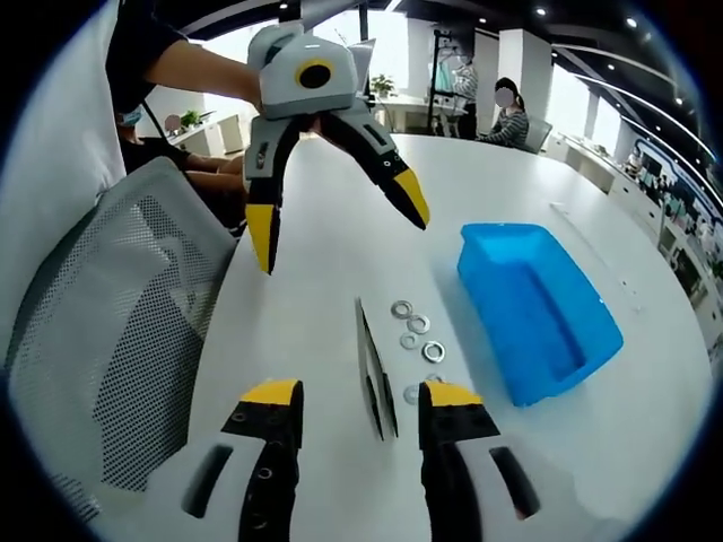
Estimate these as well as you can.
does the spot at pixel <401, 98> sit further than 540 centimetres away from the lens No.
